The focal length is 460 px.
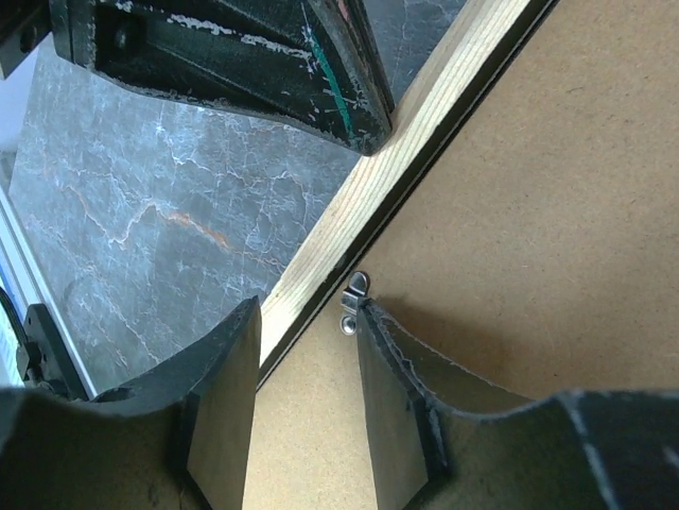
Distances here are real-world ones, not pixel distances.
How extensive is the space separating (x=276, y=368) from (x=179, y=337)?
8.4 cm

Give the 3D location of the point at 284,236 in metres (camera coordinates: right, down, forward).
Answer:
(-0.023, -0.008, 0.192)

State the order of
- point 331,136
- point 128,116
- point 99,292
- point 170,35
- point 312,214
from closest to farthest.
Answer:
point 170,35 → point 331,136 → point 312,214 → point 128,116 → point 99,292

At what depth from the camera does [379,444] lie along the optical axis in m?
0.10

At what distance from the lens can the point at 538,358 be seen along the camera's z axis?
0.12m

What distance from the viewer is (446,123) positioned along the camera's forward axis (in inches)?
5.14

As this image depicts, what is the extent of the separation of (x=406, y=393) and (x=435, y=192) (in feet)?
0.26

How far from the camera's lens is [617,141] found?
0.11 meters

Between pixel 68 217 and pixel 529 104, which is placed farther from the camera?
pixel 68 217

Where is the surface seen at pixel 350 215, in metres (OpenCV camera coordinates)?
(0.003, -0.013, 0.146)

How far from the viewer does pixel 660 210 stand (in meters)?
0.11

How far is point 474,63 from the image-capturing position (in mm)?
121

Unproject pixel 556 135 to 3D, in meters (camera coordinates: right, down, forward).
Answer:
(0.054, -0.030, 0.118)

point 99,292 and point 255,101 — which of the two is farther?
point 99,292

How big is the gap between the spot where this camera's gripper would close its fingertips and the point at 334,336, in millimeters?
21

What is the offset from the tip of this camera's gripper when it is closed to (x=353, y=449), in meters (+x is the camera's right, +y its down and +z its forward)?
(0.015, 0.051, 0.011)

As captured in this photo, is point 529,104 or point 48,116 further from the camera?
point 48,116

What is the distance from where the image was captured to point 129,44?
0.11 m

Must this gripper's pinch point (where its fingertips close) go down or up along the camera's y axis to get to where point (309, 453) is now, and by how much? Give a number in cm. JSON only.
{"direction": "down", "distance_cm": 5.8}

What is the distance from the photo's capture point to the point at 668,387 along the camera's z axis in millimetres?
106

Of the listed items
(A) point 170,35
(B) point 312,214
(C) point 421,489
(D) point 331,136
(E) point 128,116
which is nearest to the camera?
(C) point 421,489

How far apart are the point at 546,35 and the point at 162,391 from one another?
12.2 cm

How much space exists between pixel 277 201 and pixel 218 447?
0.425 ft

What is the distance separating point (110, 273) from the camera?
0.945ft

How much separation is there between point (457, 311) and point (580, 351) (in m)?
0.03

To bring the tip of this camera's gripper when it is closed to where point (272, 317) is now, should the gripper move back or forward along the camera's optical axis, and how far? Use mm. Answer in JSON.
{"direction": "forward", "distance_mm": 20}

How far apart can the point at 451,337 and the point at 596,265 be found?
0.04 meters
